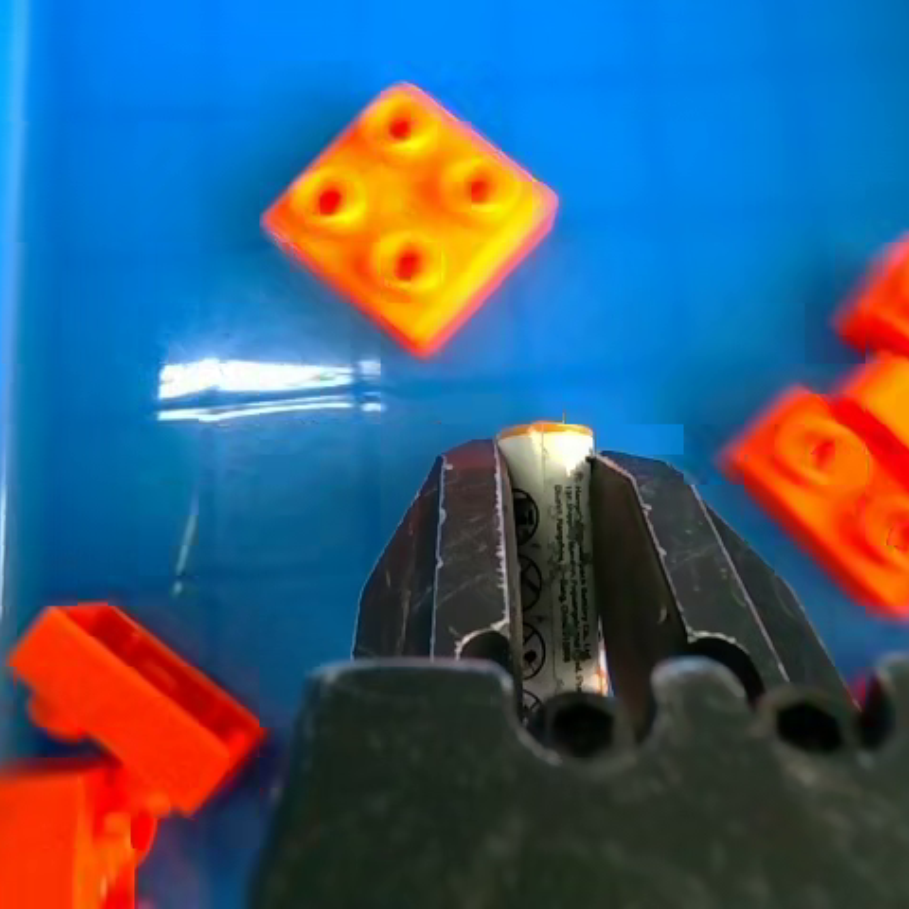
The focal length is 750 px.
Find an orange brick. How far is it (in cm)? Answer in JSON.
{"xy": [411, 213], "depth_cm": 11.2}
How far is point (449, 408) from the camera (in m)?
0.115
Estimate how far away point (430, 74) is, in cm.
13.0
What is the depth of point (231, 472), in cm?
11.5
